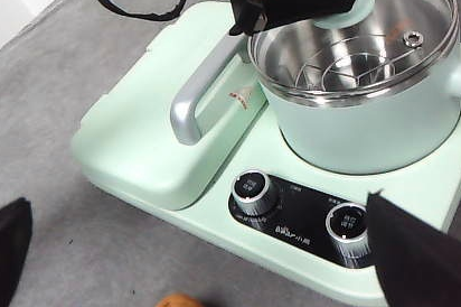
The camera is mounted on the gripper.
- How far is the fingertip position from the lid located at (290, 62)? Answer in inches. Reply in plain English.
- Estimated at 12.0in.
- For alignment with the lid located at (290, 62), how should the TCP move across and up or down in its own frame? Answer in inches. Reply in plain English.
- Go 3.0in right and 2.2in down.
